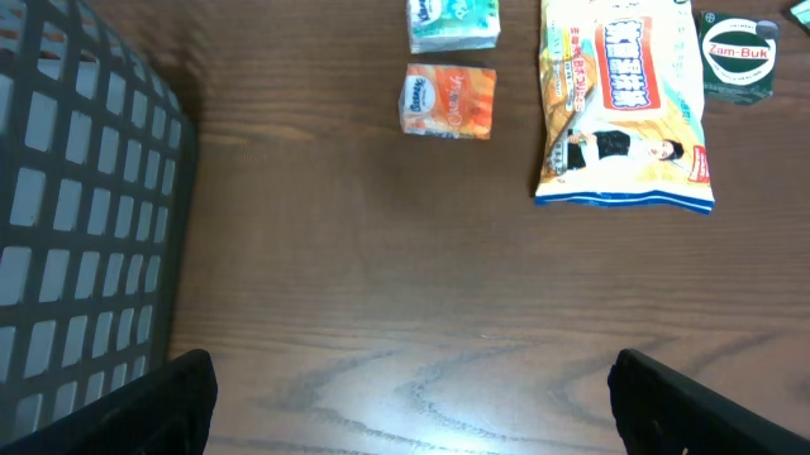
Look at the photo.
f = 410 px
(1) How far forward until the jaws are level with the small dark green packet at column 738, row 38? No need to be exact.
Solution: 0.29 metres
(2) Say how far the tool tip is from the orange Kleenex pack. No need to be exact.
Solution: 0.27 metres
(3) Align with the small dark green packet at column 738, row 38: left or right?
Solution: right
(4) What's the camera's distance to the mint-green packet at column 451, row 24? No need to be exact.
Solution: 0.33 metres
(5) How much lateral travel brings the tool tip in line with the mint-green packet at column 451, row 24? No need to be exact.
Solution: right: 0.03 metres
